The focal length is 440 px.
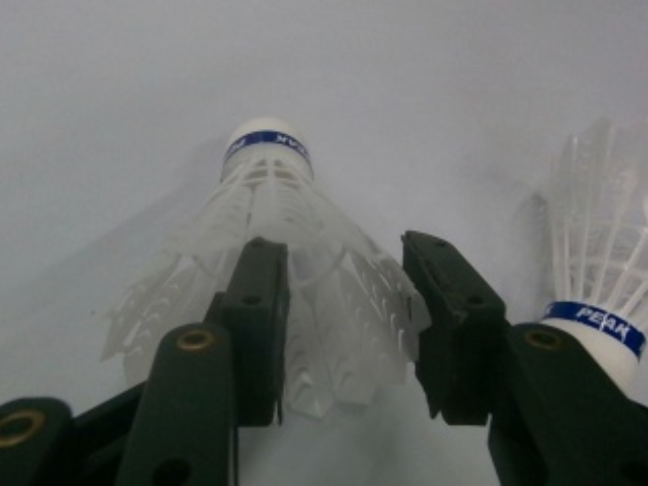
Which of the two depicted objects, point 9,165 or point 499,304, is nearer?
point 499,304

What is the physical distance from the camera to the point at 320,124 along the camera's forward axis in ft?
0.53

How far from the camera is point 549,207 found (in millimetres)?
155

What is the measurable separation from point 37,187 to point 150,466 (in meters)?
0.10

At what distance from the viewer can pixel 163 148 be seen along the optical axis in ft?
0.45

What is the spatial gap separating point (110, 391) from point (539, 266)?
0.465 ft

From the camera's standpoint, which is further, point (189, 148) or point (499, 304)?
point (189, 148)

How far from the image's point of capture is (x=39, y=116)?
12.9cm

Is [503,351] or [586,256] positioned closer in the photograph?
[503,351]

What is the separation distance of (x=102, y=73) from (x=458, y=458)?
0.16 m

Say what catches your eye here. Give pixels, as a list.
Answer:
- white plastic shuttlecock [276,199]

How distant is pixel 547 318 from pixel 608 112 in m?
0.15

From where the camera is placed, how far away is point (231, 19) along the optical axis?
0.18 meters

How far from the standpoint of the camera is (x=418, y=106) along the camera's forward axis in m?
0.18

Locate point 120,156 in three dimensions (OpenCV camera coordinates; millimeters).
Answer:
(-62, -26, 131)

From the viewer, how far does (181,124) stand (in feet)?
0.47

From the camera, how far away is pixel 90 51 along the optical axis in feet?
0.48

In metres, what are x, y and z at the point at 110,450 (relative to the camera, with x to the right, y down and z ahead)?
(-0.031, 0.030, 0.062)
